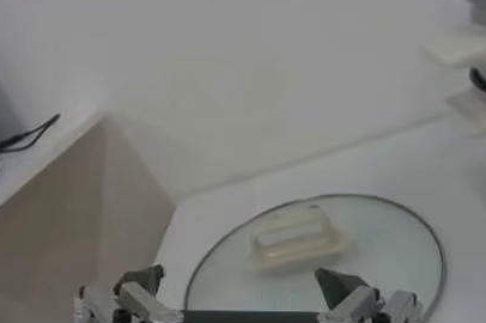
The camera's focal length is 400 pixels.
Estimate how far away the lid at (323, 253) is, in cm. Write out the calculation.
Real size ≈ 27.5 cm
Edges: (211, 250), (443, 257)
Size in pixels = √((443 - 211)² + (257 - 250)²) = 232 px
Distance from the camera = focal length · real size / size in pixels = 400 · 27.5 / 232 = 47.4 cm
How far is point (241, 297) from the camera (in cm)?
43.6
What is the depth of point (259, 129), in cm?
65.7
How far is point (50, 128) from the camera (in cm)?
64.7
